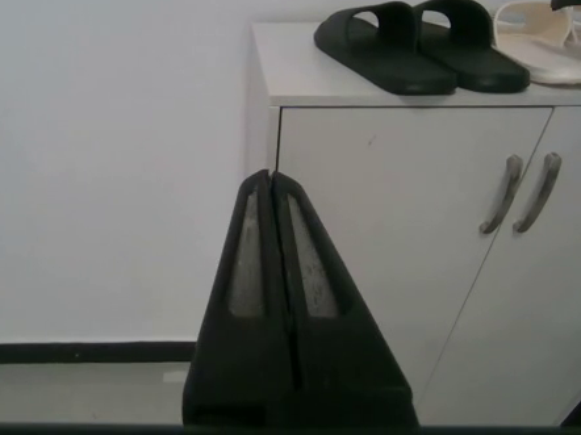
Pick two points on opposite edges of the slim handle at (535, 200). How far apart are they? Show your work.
True size ≈ 7.3 cm
Edge pixels: (521, 231), (557, 155)
Size in pixels = √((557 - 521)² + (231 - 155)²) = 84 px
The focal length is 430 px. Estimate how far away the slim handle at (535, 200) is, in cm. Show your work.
Depth = focal length × true size / size in pixels = 430 × 7.3 / 84 = 37.4 cm
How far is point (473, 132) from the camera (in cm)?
32.4
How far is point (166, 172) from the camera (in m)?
0.601
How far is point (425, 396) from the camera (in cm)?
53.4
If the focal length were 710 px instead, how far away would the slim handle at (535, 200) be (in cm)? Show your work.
Depth = focal length × true size / size in pixels = 710 × 7.3 / 84 = 61.7 cm
